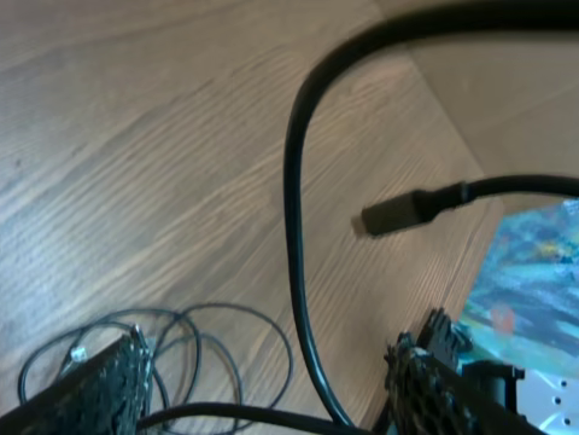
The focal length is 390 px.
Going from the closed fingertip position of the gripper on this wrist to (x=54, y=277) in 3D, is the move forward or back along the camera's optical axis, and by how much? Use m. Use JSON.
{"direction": "forward", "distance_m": 0.249}

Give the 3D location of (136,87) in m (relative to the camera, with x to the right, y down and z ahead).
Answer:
(-0.176, -0.150, 0.444)

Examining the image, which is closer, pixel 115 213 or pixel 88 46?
pixel 115 213

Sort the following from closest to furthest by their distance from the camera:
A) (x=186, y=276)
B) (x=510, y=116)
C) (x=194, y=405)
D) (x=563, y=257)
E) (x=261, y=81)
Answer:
(x=194, y=405)
(x=186, y=276)
(x=261, y=81)
(x=510, y=116)
(x=563, y=257)

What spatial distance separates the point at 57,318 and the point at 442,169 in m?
0.707

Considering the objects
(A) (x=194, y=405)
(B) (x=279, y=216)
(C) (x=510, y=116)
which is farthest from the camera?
(C) (x=510, y=116)

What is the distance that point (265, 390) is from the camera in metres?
0.438

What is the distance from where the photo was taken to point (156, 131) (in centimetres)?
44.3

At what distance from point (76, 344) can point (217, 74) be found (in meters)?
0.366

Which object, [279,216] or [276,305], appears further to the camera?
[279,216]

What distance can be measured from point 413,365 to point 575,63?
0.830 m

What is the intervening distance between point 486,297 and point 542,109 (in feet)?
1.822

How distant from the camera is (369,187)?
25.31 inches

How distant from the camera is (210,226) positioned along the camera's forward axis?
17.79 inches

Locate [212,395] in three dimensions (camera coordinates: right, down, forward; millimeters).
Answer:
(-80, 184, 400)

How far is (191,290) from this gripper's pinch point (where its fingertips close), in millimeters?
340

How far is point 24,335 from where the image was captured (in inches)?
12.55

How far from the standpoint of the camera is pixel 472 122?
33.49 inches

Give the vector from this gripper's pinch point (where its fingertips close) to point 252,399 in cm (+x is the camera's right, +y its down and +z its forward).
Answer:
(-3.5, 16.4, 33.0)

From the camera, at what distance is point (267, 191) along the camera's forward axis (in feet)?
1.692

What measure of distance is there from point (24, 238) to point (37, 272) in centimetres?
3.3

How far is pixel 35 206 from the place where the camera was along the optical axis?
35.0 centimetres

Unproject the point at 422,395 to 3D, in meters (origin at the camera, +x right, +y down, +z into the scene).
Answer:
(0.027, 0.036, 0.080)

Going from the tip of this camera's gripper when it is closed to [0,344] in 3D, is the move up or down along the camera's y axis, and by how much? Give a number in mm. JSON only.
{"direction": "down", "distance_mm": 70}

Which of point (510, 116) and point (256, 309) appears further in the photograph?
point (510, 116)

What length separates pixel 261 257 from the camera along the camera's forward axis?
1.579 feet

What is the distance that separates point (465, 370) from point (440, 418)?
1.513ft
